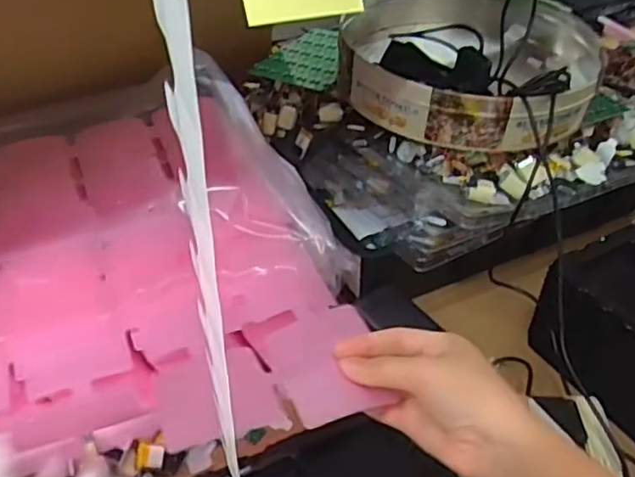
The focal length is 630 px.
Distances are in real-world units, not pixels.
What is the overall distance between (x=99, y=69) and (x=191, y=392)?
0.570m

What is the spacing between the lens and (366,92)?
609 mm

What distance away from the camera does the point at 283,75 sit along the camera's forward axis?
27.95 inches

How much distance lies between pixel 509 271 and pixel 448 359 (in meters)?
0.330

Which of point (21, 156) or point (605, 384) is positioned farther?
point (21, 156)

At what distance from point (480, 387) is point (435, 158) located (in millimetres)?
266

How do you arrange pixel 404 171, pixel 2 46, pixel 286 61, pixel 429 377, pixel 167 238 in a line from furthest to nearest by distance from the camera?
1. pixel 2 46
2. pixel 286 61
3. pixel 404 171
4. pixel 167 238
5. pixel 429 377

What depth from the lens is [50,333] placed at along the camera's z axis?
48.5 cm

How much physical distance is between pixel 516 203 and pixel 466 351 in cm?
19.6

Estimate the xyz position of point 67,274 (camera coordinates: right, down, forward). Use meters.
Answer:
(-0.205, 0.030, 0.527)

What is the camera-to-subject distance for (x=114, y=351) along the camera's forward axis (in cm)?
47.4

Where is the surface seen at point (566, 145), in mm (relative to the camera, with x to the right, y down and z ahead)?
(252, -94, 635)

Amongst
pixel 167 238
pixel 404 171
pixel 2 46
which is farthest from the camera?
pixel 2 46

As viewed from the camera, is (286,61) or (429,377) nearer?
(429,377)

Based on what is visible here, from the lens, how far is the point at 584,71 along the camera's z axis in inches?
26.85

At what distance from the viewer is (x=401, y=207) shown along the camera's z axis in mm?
618

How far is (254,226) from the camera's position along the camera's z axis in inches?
21.58

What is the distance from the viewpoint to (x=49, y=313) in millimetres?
499

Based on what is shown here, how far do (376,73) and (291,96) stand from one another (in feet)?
0.458

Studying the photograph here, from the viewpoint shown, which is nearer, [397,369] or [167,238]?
[397,369]

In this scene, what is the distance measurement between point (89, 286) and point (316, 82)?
32.2 cm

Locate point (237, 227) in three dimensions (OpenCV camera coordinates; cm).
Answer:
(-6.8, -1.0, 54.4)

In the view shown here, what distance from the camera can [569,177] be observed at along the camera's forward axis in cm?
61.9
